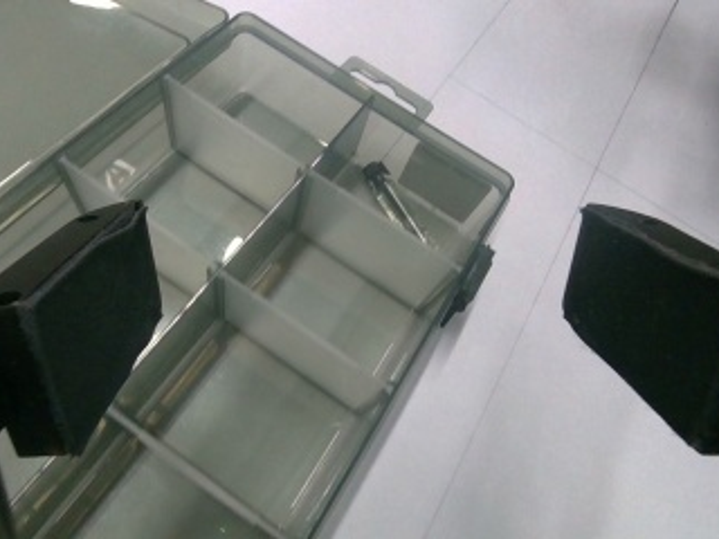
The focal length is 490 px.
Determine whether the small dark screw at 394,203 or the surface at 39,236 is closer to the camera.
That would be the surface at 39,236.
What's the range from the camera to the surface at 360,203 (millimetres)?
167 millimetres, roughly.
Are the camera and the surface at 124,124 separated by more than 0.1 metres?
yes
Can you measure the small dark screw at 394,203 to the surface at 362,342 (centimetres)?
They're about 7 centimetres apart.
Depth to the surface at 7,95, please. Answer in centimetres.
Around 20 centimetres.
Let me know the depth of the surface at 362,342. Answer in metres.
Depth: 0.19 metres.
